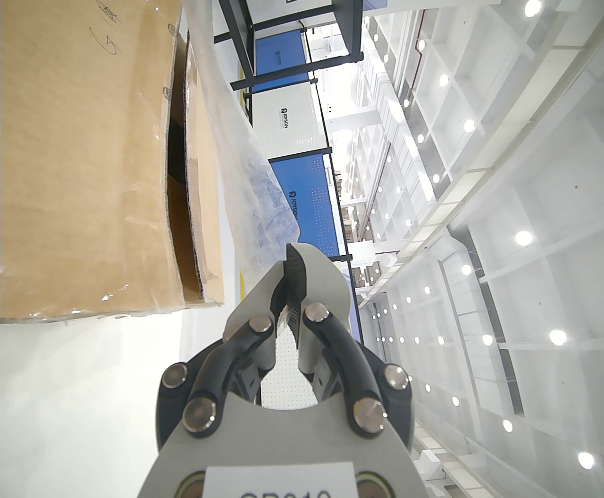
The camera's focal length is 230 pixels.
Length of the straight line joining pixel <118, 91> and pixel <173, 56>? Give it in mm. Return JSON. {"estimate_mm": 76}
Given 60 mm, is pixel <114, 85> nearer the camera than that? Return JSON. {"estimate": false}
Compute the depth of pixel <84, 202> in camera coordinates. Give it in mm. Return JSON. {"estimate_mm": 103}
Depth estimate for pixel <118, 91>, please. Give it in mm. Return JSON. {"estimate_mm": 125}
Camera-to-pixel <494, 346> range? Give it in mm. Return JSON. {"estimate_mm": 3697}
